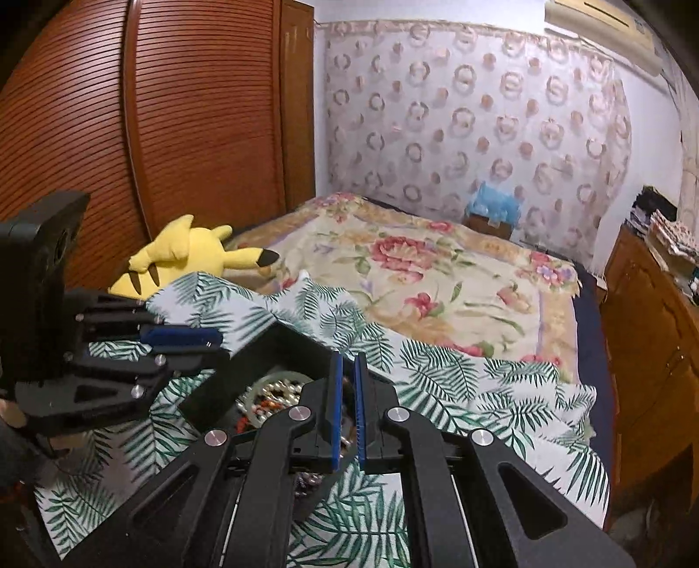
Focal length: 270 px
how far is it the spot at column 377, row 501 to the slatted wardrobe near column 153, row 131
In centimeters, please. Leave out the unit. 108.7
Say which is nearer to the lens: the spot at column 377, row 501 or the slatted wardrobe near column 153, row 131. spot at column 377, row 501
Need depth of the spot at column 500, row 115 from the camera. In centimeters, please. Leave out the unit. 124.7
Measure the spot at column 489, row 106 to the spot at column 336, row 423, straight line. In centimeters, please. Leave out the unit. 195.0
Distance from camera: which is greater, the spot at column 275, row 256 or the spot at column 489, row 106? spot at column 489, row 106
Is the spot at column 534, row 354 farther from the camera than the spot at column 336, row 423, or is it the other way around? spot at column 534, row 354
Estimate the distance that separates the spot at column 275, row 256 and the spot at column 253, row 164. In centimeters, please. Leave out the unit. 59.7
